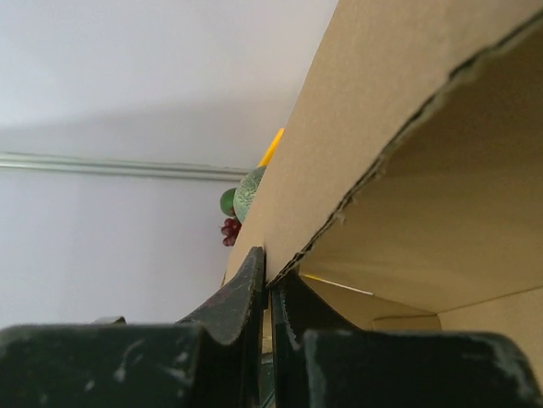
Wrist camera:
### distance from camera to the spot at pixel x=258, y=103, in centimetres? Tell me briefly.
70.0 cm, roughly.

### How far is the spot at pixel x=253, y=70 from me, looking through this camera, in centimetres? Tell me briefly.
61.8 cm from the camera.

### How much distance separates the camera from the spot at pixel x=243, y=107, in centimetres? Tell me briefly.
About 71.0 cm from the camera.

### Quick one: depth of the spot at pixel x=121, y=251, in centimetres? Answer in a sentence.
The depth is 82.7 cm.

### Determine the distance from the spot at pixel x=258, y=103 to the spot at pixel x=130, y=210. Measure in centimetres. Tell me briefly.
About 41.0 cm apart.

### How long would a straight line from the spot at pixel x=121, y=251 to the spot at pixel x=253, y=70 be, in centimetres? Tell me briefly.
Estimated: 50.4 cm.

